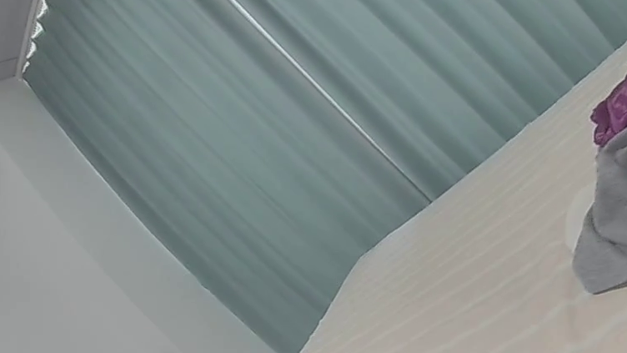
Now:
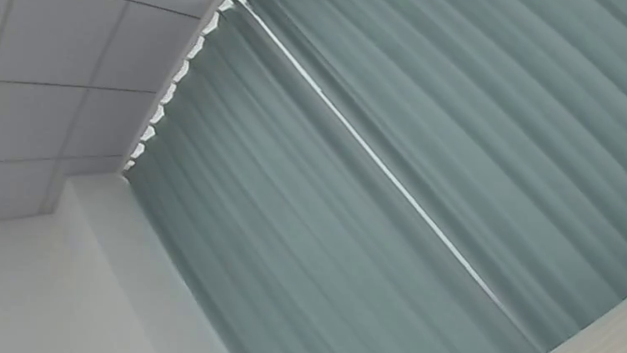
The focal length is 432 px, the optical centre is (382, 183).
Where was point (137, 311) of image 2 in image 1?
[56, 211]
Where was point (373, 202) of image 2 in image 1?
[257, 64]
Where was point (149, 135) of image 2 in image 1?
[38, 31]
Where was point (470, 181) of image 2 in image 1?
[348, 32]
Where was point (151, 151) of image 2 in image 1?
[42, 47]
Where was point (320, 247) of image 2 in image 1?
[214, 117]
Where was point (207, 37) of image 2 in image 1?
out of view
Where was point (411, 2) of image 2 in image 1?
out of view
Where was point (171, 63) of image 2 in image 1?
out of view
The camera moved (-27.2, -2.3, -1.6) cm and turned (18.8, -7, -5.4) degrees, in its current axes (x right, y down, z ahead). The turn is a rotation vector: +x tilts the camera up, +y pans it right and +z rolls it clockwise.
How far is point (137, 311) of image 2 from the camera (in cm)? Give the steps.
Same point in image 1: (56, 211)
Lens distortion: too large to triangulate
Depth ≈ 234.1 cm
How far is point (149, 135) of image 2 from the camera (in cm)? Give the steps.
Same point in image 1: (38, 31)
Lens distortion: too large to triangulate
Depth ≈ 282.8 cm
